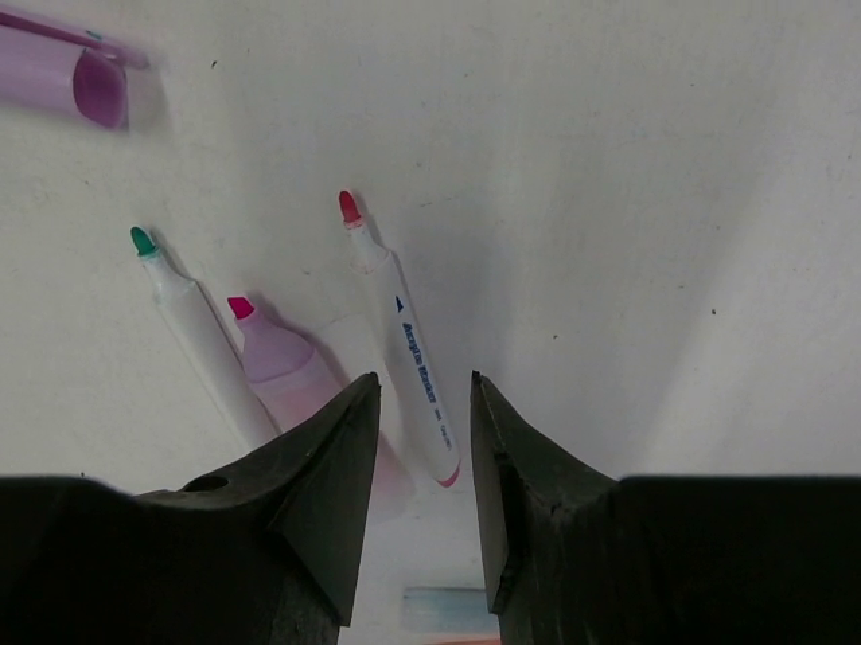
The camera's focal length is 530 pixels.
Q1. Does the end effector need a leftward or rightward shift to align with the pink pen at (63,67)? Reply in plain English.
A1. Left!

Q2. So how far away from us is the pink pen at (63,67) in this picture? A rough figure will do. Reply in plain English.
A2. About 0.10 metres.

